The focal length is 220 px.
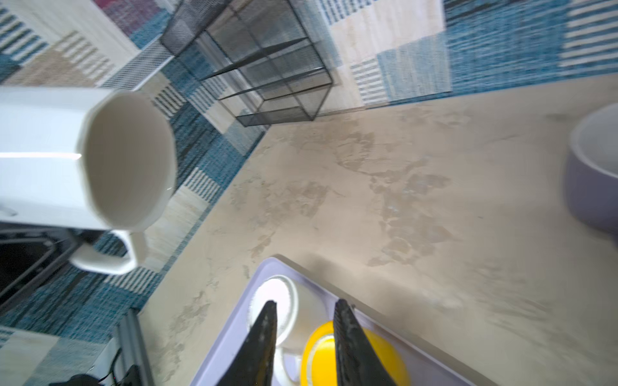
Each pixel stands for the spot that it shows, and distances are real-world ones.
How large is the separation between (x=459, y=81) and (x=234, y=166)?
0.709 meters

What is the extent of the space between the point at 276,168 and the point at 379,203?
1.139ft

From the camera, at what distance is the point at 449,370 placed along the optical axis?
207mm

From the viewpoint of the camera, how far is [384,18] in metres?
0.405

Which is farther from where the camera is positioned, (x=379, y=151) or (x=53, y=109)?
(x=379, y=151)

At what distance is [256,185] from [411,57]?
0.472 meters

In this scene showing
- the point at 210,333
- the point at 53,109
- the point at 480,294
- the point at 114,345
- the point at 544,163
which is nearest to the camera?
the point at 53,109

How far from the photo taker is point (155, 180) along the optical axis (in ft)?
0.535

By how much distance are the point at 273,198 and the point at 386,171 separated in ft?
0.924

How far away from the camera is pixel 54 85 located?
1.652 feet

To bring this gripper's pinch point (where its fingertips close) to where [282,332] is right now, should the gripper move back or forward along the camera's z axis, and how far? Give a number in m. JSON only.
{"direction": "forward", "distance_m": 0.155}

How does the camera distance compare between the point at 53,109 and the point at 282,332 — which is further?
the point at 282,332

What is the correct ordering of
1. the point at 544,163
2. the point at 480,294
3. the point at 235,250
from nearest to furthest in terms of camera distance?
the point at 480,294, the point at 544,163, the point at 235,250

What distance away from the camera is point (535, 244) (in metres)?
0.235

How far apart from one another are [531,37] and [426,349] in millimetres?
437

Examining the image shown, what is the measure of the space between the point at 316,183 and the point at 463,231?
0.287 meters

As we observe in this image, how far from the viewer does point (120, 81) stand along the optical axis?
55.0 cm

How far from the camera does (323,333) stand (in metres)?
0.204

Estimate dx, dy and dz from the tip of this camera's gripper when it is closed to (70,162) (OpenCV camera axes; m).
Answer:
(-0.110, -0.063, 0.008)

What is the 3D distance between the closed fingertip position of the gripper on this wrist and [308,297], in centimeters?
21.5

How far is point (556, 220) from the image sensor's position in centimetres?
23.6

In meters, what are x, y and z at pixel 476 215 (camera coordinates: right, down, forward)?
(0.222, 0.031, 0.281)

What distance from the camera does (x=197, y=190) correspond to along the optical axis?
2.449 ft

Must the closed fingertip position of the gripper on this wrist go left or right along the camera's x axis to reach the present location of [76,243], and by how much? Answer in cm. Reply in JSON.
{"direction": "left", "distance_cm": 15.5}

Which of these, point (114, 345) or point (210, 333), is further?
point (114, 345)

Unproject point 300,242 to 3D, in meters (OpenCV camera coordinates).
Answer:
(-0.009, 0.095, 0.423)

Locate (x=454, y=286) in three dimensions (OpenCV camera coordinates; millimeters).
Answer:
(173, 106, 254)
